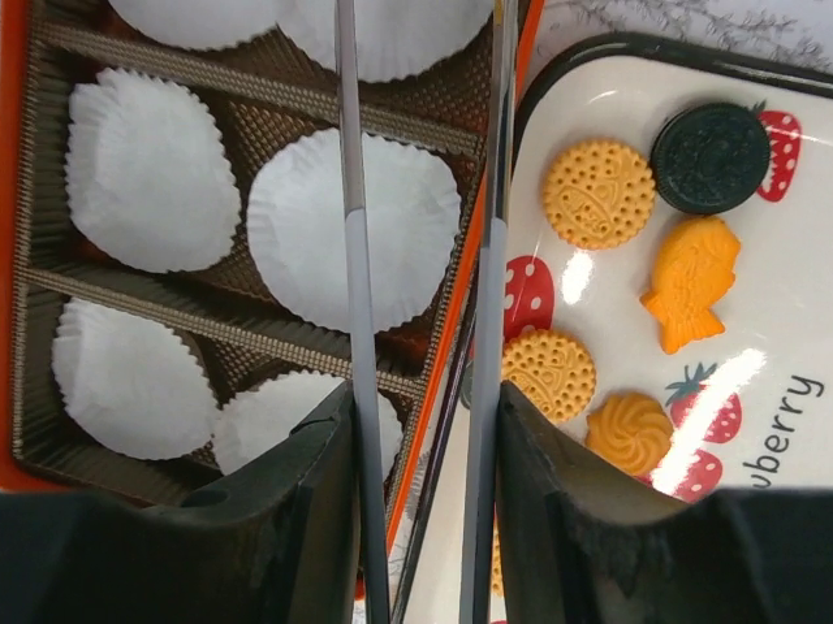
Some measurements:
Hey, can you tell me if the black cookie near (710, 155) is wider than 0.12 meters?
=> nope
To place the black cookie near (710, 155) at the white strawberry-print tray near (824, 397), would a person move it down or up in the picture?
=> down
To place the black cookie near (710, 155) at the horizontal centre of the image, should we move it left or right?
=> left
